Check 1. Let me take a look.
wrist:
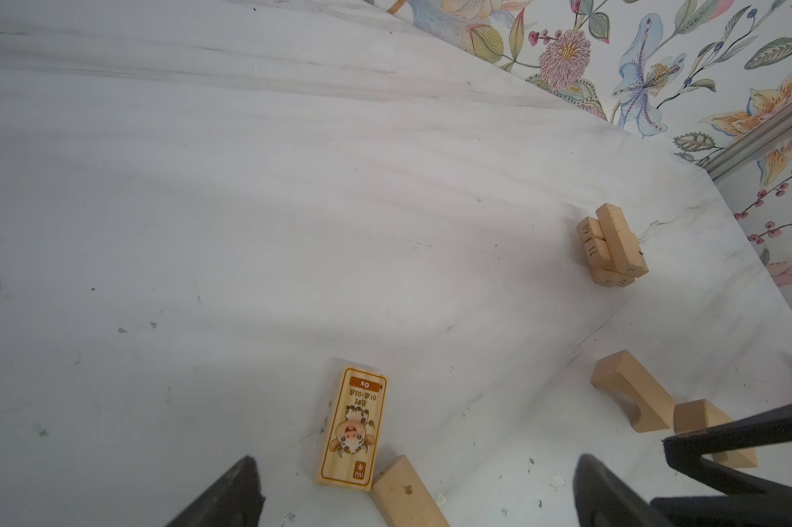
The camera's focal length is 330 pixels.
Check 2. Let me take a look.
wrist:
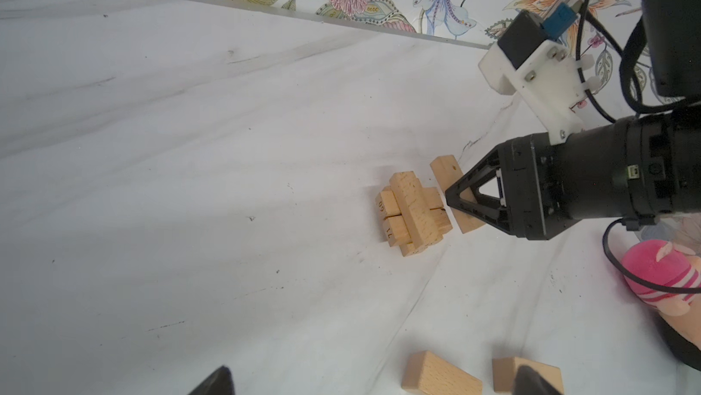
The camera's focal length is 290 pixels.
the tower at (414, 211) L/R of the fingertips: right
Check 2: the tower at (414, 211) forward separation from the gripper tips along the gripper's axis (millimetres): 197
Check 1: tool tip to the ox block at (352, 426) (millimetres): 103
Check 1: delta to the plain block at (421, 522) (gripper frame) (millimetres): 3 right / 100 down / 46 forward
